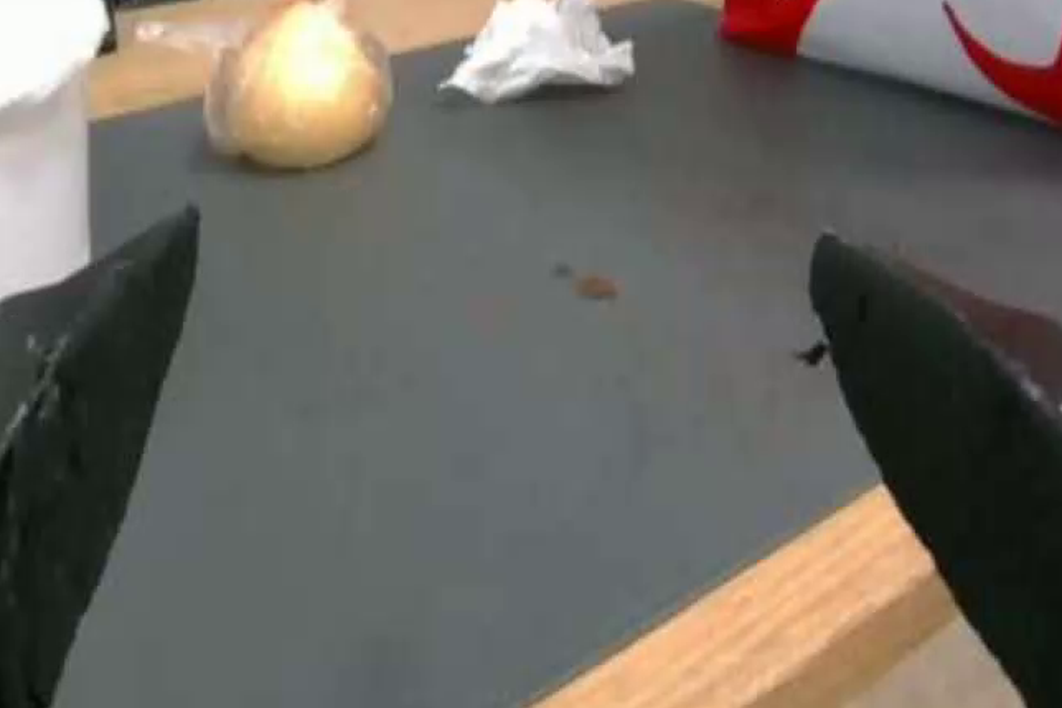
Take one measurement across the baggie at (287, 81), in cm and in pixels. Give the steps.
True span: about 9.6 cm
Edge pixels: (202, 102), (388, 57)
Apparent span = sqrt((388 - 202)^2 + (102 - 57)^2) = 191 px
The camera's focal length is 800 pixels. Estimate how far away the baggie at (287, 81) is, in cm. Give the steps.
Distance from the camera = focal length * true span / apparent span = 800 * 9.6 / 191 = 40.2 cm
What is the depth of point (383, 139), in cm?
42.9
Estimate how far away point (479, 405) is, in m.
0.26
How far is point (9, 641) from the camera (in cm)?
7.9
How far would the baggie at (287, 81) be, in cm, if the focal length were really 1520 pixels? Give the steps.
Distance from the camera = focal length * true span / apparent span = 1520 * 9.6 / 191 = 76.4 cm
